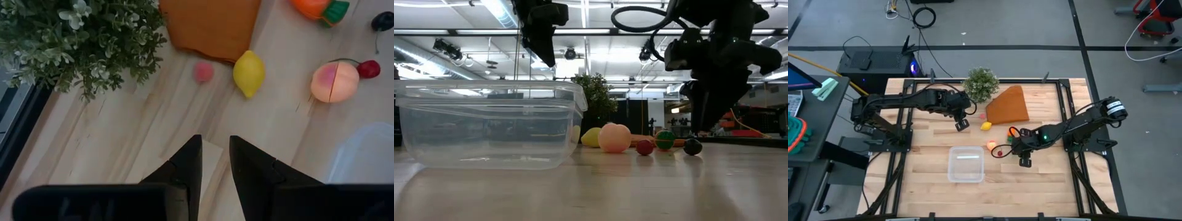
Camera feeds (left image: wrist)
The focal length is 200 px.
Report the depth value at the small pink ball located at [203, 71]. I'd say 28.6 centimeters.
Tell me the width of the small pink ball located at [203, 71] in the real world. It measures about 2.9 centimeters.
